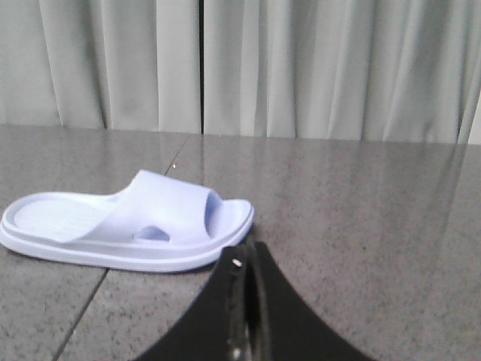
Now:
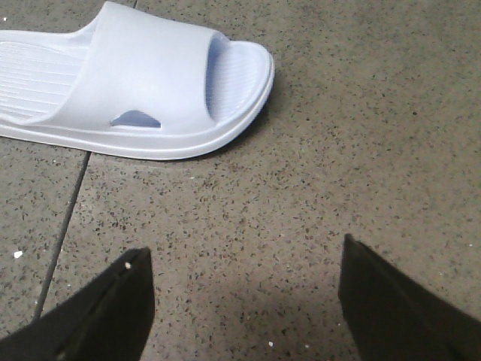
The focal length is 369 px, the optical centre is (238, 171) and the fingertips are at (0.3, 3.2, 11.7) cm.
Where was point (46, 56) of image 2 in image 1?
[87, 209]
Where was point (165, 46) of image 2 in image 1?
[179, 192]
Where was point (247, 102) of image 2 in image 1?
[234, 227]
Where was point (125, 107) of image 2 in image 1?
[146, 223]
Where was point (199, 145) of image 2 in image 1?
[198, 255]
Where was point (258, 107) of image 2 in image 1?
[242, 232]
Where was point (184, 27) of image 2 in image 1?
[192, 186]
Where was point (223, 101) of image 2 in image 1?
[217, 228]
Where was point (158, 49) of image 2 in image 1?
[174, 193]
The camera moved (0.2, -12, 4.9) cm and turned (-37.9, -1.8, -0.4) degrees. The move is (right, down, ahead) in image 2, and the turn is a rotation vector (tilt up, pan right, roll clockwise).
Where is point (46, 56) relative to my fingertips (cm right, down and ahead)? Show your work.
Match in image 1: (87, 209)
Lens distortion: small
Corrected for the turn = (87, 209) rotated by (37.9, 1.8, 0.4) degrees = (77, -60)
Disparity in y = -60 - 56 = -116 px
Pixels from centre = -60 - 171 = -231 px
Depth = (focal length × move down - pixels from centre × move ahead) / disparity = (369 × (-12) - (-231) × 4.9) / (-116) = (-4428 - (-1131.9)) / (-116) = -3296.1 / (-116) = 28.4 cm
Right of the camera ≈ -14.6 cm
Down from the camera ≈ -8.7 cm
From the fingertips = (right, down, depth) - fingertips = (-14.6, -8.7, 28.4) - (0.3, 3.2, 11.7) = (-14.9, -11.9, 16.7) cm
Between the fingers? no
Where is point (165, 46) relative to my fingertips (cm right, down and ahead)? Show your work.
Match in image 1: (179, 192)
Lens distortion: small
Corrected for the turn = (179, 192) rotated by (37.9, 1.8, 0.4) degrees = (181, -84)
Disparity in y = -84 - 46 = -130 px
Pixels from centre = -84 - 171 = -255 px
Depth = (focal length × move down - pixels from centre × move ahead) / disparity = (369 × (-12) - (-255) × 4.9) / (-130) = (-4428 - (-1249.5)) / (-130) = -3178.5 / (-130) = 24.4 cm
Right of the camera = (x - centre x) × depth / focal length = (165 - 238) × 24.4 / 369 = -4.8 cm
Down from the camera = (y - centre y) × depth / focal length = (46 - 171) × 24.4 / 369 = -8.3 cm
From the fingertips = (right, down, depth) - fingertips = (-4.8, -8.3, 24.4) - (0.3, 3.2, 11.7) = (-5.1, -11.5, 12.7) cm
Between the fingers? no
